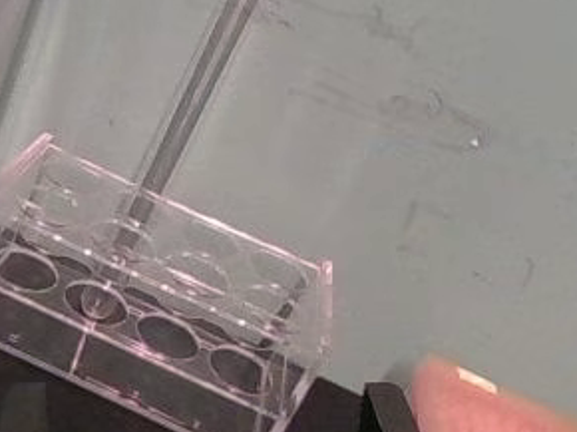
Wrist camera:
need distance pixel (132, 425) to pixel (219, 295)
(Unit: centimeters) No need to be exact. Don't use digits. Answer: nine centimetres
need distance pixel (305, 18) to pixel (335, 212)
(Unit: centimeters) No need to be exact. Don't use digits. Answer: ten centimetres
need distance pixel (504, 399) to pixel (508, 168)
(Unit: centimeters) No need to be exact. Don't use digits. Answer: eleven centimetres
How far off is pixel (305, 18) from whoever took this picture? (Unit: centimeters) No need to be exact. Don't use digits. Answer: thirty-six centimetres
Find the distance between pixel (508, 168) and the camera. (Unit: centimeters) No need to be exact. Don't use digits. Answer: thirty-eight centimetres
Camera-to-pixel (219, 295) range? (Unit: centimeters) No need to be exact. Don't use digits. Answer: forty centimetres
